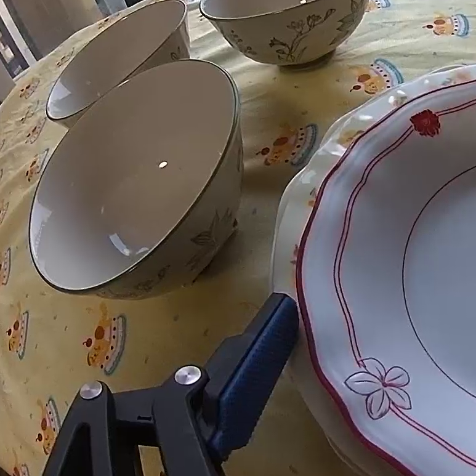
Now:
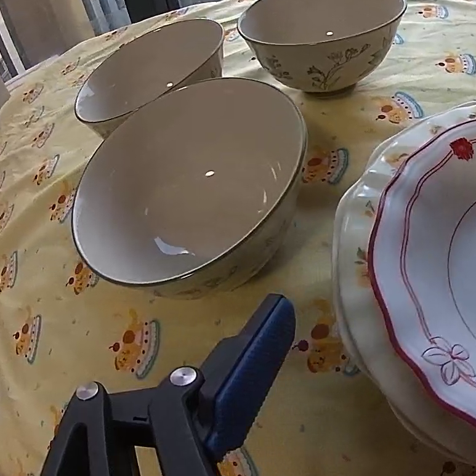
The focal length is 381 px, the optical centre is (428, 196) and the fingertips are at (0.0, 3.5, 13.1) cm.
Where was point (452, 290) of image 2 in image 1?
[406, 296]
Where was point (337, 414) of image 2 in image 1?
[286, 421]
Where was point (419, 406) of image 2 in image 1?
[344, 438]
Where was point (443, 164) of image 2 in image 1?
[400, 142]
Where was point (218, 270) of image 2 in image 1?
[145, 272]
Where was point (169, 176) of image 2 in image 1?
[126, 170]
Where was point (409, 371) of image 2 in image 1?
[329, 398]
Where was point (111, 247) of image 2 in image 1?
[68, 248]
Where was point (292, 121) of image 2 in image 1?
[228, 103]
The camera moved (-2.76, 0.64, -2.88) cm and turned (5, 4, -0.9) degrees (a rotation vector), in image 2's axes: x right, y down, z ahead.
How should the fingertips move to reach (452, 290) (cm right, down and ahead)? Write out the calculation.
Match in image 1: (406, 296)
Lens distortion: small
Without the rotation = (406, 296) rotated by (-5, -4, 0.9) degrees = (376, 333)
Disparity in x = 376 - 452 = -76 px
Pixels from centre = 376 - 428 = -52 px
Depth = (focal length * move right - pixels from centre * move ahead) / disparity = (381 * (-2.76) - (-52) * (-2.88)) / (-76) = (-1051.56 - 149.76) / (-76) = -1201.32 / (-76) = 15.8 cm
Right of the camera = (x - centre x) * depth / focal length = (452 - 428) * 15.8 / 381 = 1.0 cm
Down from the camera = (y - centre y) * depth / focal length = (290 - 196) * 15.8 / 381 = 3.9 cm
Offset = (right, down, depth) - fingertips = (1.0, 3.9, 15.8) - (0.0, 3.5, 13.1) = (1.0, 0.4, 2.7) cm
Between the fingers? no
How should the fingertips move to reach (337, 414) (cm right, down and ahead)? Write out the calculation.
Match in image 1: (286, 421)
Lens distortion: too large to triangulate
Estimated depth: about 14.3 cm
Right of the camera: about -3.9 cm
Down from the camera: about 9.5 cm
Offset = (right, down, depth) - fingertips = (-3.9, 9.5, 14.3) - (0.0, 3.5, 13.1) = (-3.9, 6.0, 1.2) cm
Between the fingers? no
